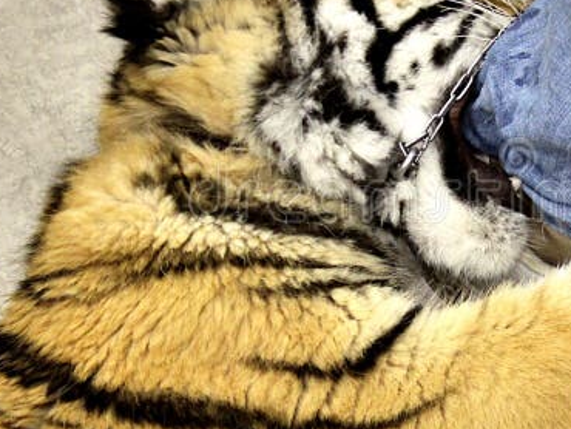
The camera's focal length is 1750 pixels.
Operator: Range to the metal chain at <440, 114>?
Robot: 863 millimetres
